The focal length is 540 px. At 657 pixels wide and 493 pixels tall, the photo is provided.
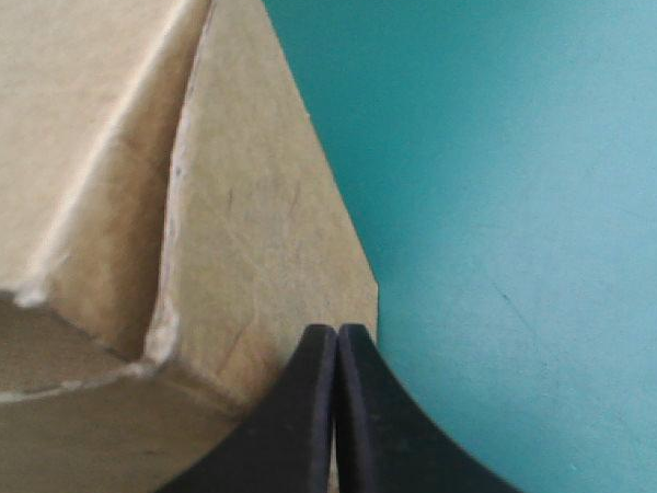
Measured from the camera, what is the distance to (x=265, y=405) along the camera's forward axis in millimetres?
86

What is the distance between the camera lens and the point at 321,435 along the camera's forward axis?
78mm

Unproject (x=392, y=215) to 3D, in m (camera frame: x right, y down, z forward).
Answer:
(0.034, -0.016, 0.284)

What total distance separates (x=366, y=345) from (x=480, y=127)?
0.208 metres

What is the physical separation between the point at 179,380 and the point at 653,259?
23.0 cm

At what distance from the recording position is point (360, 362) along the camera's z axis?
0.327ft

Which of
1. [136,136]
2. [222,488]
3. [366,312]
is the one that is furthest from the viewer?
[366,312]

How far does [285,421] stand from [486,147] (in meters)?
0.231

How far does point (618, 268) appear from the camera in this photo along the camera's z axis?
0.246 meters

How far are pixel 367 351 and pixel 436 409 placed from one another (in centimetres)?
16.2

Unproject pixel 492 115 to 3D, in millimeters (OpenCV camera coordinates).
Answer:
(86, -69, 284)

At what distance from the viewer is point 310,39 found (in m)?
0.330

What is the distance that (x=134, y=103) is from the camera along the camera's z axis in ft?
0.291

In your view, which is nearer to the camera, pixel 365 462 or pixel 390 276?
pixel 365 462

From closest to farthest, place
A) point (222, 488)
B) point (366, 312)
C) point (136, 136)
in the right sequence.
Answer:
point (222, 488) → point (136, 136) → point (366, 312)

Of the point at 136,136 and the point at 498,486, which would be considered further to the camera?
the point at 136,136

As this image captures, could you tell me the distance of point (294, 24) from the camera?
337mm

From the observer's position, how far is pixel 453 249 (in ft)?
0.885

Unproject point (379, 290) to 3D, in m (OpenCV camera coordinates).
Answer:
(0.026, 0.022, 0.274)

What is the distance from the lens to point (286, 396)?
89 mm

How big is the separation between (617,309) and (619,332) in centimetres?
1.0

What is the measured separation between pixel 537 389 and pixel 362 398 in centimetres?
18.0

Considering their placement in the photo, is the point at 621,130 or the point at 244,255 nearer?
the point at 244,255
